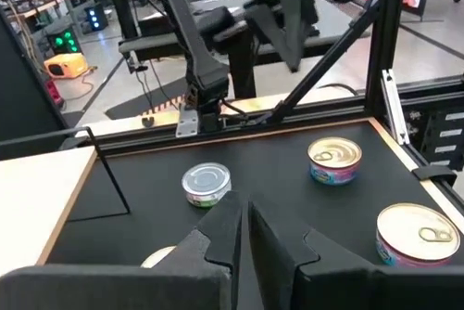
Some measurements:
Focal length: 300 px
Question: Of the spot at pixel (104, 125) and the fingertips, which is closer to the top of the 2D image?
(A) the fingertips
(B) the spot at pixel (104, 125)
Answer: B

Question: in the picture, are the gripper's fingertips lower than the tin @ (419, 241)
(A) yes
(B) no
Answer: B

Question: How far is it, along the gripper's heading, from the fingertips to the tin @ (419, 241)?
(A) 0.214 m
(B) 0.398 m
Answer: A

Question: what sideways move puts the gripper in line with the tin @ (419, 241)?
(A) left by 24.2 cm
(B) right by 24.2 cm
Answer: B

